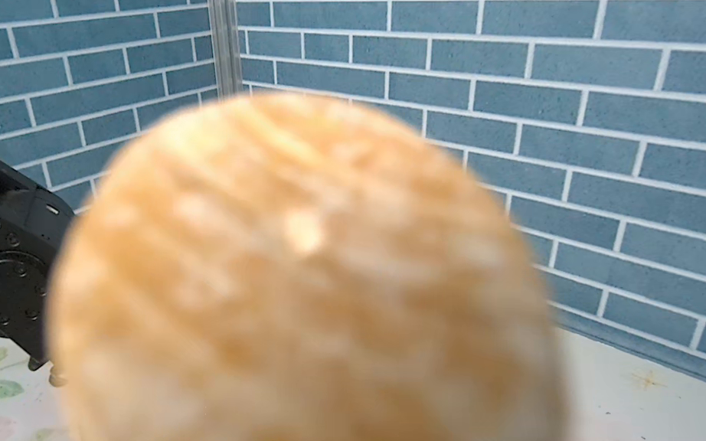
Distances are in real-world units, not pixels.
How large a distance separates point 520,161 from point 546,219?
0.072 metres

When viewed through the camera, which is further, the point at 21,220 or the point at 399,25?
the point at 399,25

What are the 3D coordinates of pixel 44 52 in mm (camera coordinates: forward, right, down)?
(660, -419, -211)

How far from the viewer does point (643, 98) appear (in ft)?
1.855

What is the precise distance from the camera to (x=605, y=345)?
2.028 ft

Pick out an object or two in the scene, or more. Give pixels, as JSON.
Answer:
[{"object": "butt", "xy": [303, 348]}]

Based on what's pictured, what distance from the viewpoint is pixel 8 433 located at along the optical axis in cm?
46.4

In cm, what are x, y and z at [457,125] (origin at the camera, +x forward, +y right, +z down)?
(69.1, 12.8, -11.0)

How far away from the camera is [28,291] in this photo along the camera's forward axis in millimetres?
246

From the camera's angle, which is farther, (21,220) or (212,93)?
(212,93)

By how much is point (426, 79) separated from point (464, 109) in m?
0.062

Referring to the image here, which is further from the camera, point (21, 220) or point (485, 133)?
point (485, 133)

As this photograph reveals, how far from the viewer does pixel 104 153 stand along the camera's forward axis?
29.91 inches

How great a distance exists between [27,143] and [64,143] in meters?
0.051

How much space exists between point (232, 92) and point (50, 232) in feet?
2.301

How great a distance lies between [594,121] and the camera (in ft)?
1.957

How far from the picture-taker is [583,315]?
667mm

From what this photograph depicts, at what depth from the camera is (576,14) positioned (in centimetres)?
57.7
